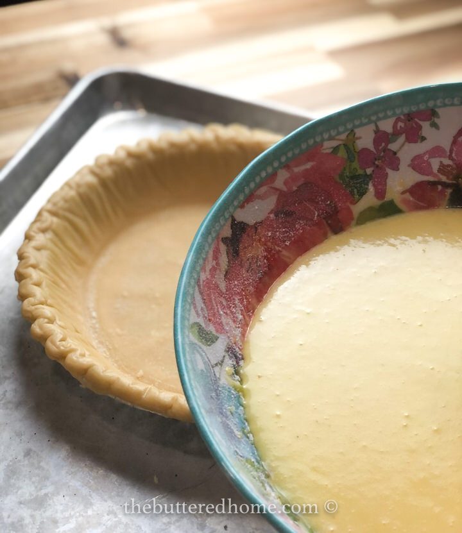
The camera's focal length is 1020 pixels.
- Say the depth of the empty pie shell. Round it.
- 0.78 m
